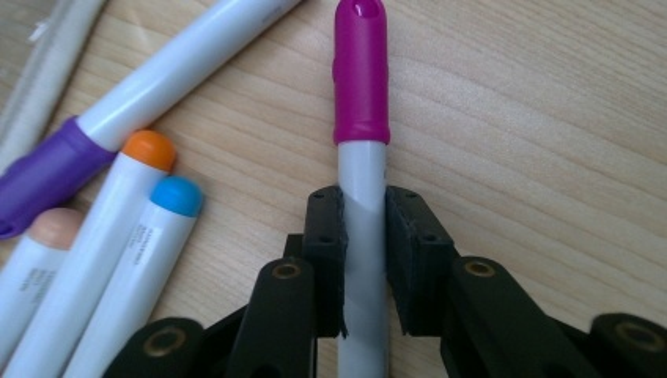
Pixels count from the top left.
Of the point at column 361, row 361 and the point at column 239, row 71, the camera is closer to the point at column 361, row 361.
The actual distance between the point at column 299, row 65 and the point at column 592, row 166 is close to 0.10 m.
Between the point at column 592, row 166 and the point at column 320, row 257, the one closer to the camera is the point at column 320, row 257.
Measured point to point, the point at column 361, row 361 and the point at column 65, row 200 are 0.10 m apart.
